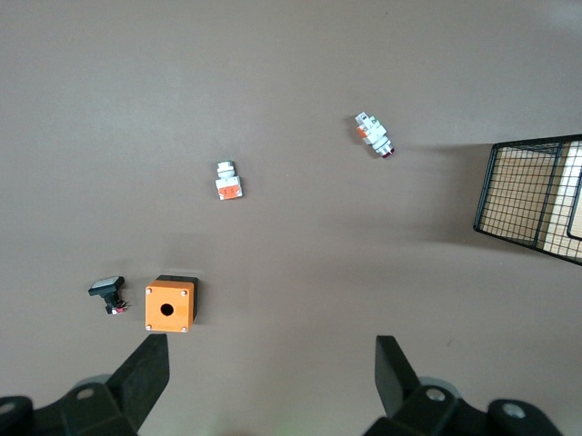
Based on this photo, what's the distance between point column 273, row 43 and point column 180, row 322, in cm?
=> Approximately 49 cm.
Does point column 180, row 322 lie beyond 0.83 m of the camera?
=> No.
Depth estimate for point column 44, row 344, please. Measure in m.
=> Approximately 0.65 m.
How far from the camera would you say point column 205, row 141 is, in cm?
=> Approximately 60 cm.
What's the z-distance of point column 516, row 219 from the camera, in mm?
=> Approximately 539 mm.
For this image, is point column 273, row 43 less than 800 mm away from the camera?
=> Yes.
